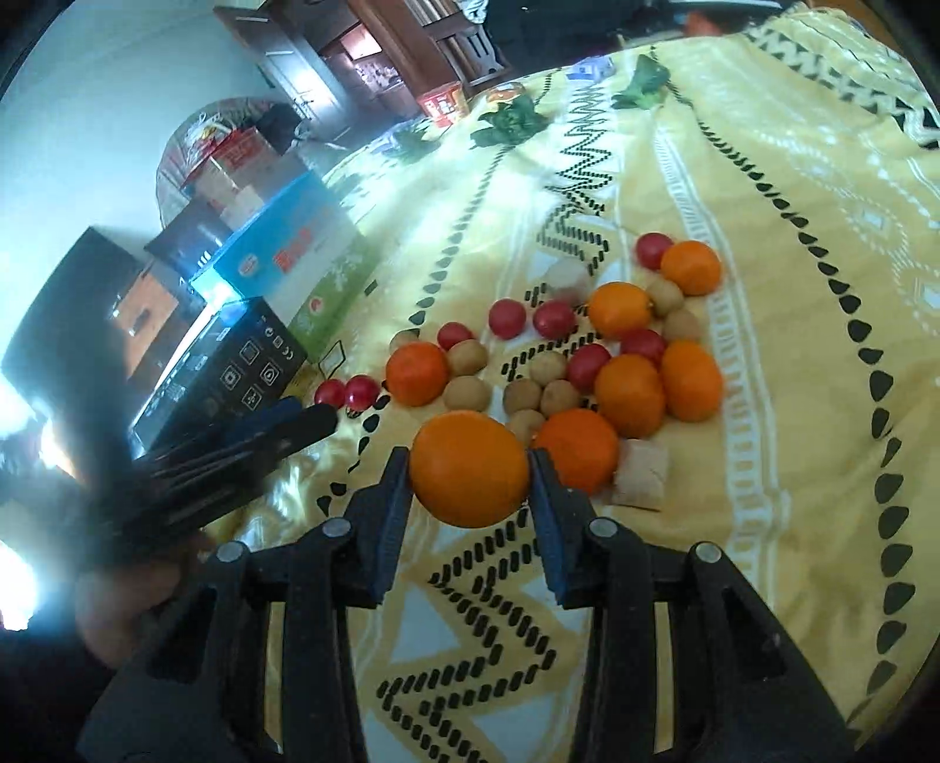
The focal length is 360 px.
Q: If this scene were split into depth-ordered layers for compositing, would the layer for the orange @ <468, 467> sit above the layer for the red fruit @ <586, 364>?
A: yes
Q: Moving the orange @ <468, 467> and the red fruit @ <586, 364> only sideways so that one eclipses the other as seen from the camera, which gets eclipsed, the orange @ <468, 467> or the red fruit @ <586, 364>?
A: the red fruit
